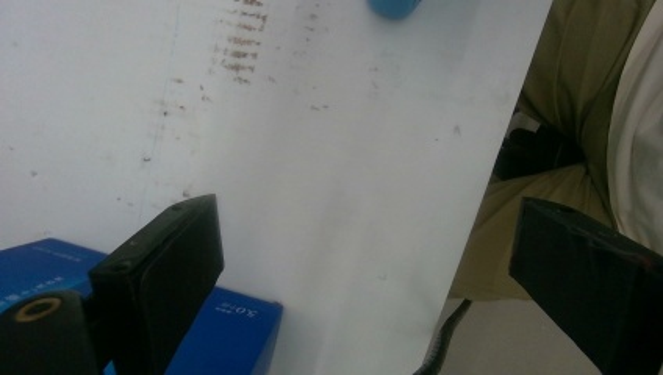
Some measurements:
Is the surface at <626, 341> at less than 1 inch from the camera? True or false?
False

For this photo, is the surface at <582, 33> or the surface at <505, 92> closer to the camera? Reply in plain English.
Closer: the surface at <505, 92>

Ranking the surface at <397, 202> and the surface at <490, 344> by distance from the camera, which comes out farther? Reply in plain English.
I think the surface at <490, 344>.

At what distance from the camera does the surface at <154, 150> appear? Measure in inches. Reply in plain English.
Depth: 12.4 inches.

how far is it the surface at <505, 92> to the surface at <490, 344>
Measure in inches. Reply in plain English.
Somewhere around 29.0 inches.

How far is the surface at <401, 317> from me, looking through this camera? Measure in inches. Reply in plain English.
About 12.4 inches from the camera.

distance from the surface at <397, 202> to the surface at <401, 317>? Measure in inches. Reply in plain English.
I get 4.3 inches.

